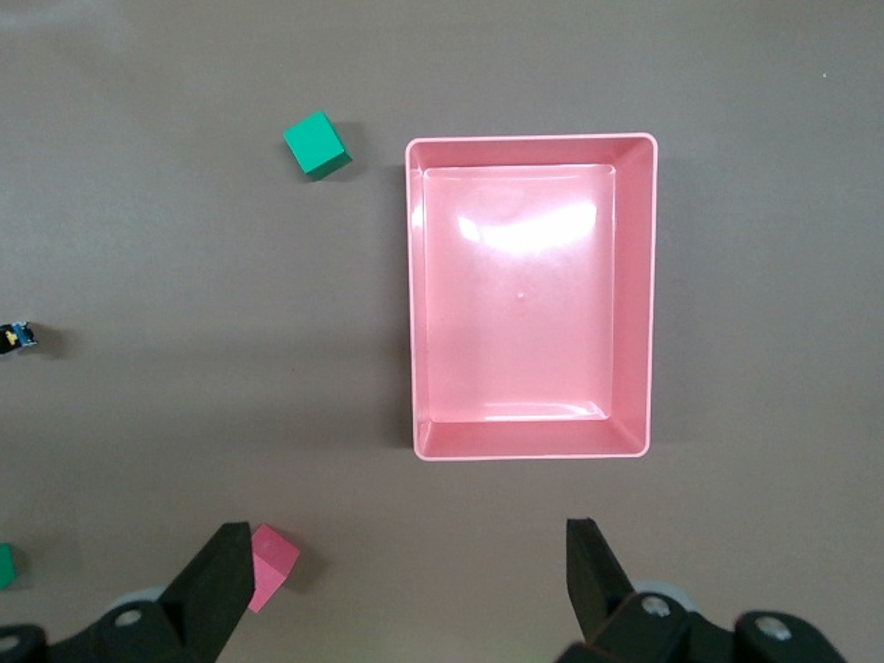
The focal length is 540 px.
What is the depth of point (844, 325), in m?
0.617
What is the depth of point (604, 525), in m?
0.659
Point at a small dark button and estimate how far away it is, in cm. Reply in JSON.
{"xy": [15, 337], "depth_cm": 62.7}
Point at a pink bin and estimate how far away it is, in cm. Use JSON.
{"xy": [532, 444], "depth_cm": 58.1}
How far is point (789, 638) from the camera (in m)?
0.091
